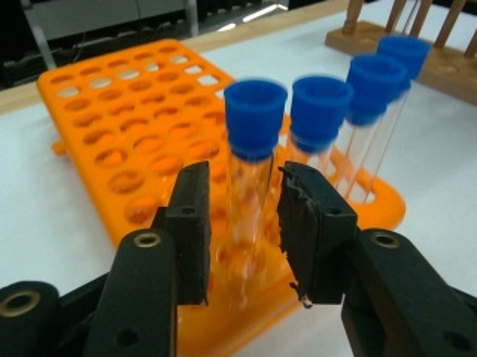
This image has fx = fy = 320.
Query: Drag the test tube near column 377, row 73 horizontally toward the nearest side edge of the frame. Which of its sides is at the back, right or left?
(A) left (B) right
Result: (A)
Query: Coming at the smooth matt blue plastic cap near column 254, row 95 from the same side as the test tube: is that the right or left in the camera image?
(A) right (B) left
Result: (A)
